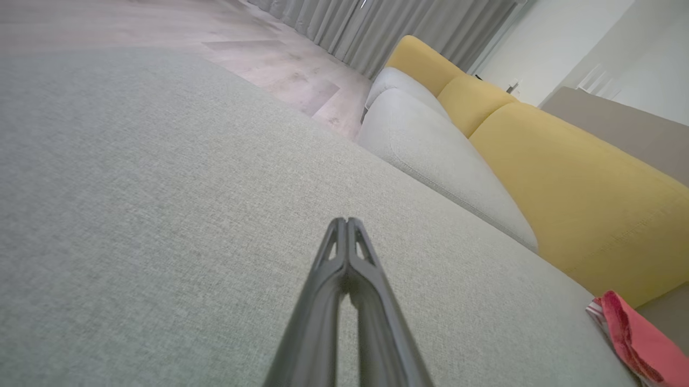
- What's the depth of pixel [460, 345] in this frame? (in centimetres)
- Roughly 21.8 cm.
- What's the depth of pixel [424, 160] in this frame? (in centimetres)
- Roughly 68.1 cm.
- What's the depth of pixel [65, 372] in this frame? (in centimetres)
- Roughly 10.3 cm.
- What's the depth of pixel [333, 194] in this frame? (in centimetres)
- Roughly 27.7 cm.
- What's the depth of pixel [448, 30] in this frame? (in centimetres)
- Roughly 306.1 cm.
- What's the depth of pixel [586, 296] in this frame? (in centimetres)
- Roughly 50.8 cm.
